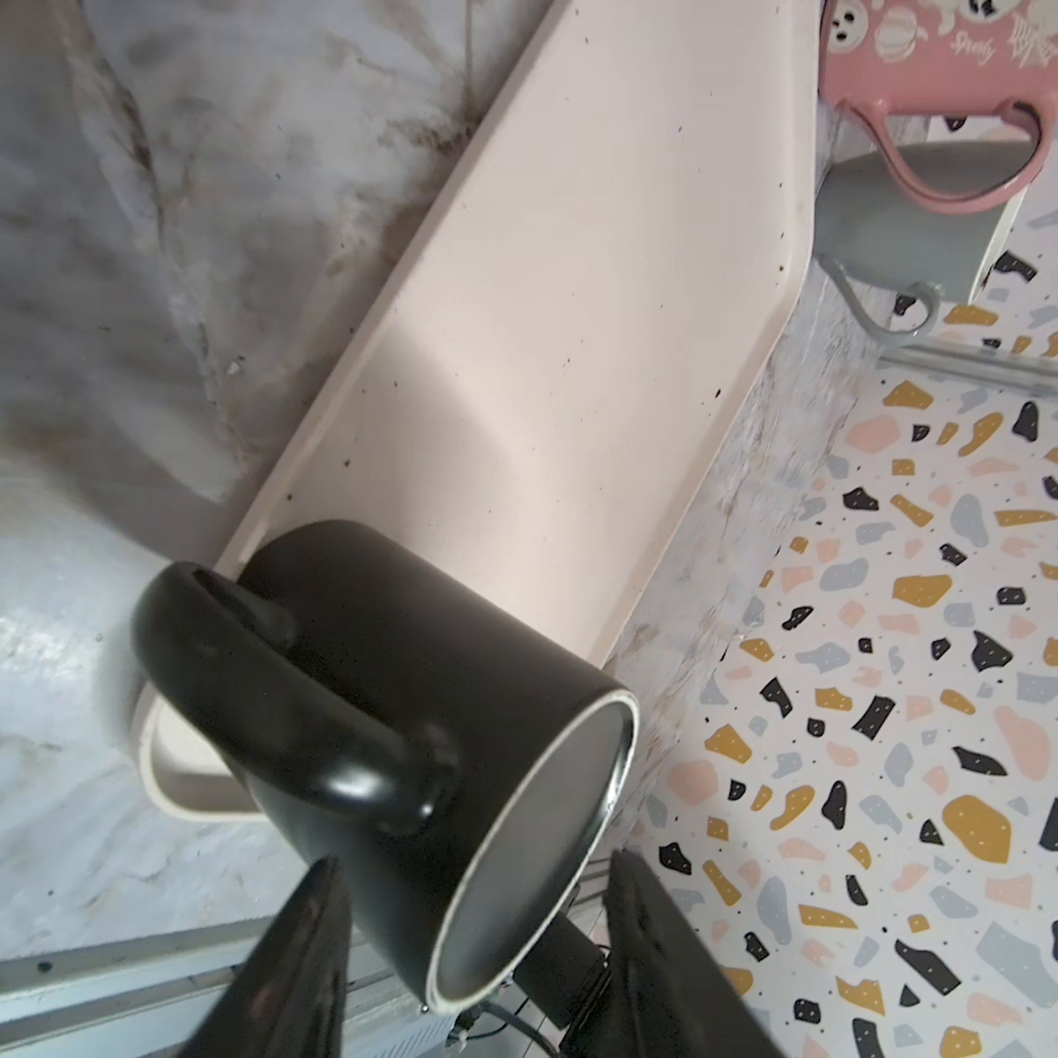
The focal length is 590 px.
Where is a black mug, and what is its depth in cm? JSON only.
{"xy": [428, 740], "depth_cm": 11.4}
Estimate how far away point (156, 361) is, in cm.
13.0
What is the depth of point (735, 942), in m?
0.711
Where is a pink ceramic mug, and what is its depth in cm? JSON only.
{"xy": [1009, 60], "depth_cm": 26.6}
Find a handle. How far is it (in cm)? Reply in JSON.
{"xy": [210, 637], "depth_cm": 9.5}
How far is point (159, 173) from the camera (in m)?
0.117
